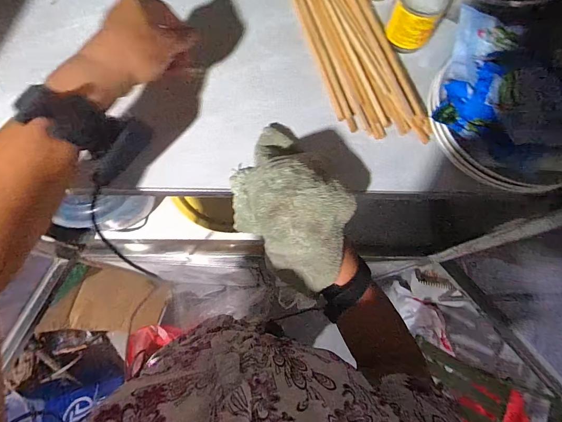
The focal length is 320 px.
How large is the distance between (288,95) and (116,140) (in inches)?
7.91

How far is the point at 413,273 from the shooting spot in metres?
1.449

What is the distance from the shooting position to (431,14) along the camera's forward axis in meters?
0.368

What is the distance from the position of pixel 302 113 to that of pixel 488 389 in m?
1.218

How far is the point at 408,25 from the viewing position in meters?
0.364

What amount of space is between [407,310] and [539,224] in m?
1.155

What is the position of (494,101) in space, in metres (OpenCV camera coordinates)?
(0.212, -0.109, 0.308)

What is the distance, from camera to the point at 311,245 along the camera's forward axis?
0.300m

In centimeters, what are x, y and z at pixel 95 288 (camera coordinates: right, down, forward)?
(-68.5, 28.6, 121.1)

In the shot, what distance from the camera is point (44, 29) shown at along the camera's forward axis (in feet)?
1.337

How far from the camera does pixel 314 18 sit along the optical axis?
42.0 centimetres

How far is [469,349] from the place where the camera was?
153.5 centimetres

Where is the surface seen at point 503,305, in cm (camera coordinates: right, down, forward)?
(43.3, 18.2, 60.3)

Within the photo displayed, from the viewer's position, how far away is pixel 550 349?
570 millimetres

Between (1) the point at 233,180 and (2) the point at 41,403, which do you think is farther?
(2) the point at 41,403

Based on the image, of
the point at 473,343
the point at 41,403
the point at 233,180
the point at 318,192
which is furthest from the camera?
the point at 473,343

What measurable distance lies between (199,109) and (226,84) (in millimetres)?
47

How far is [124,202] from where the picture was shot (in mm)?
544

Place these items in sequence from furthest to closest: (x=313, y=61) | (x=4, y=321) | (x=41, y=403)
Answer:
(x=41, y=403) > (x=4, y=321) > (x=313, y=61)

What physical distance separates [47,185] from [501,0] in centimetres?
55.8

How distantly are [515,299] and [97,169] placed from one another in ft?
2.249

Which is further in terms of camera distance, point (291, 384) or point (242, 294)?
point (242, 294)

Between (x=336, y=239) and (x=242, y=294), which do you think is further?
(x=242, y=294)
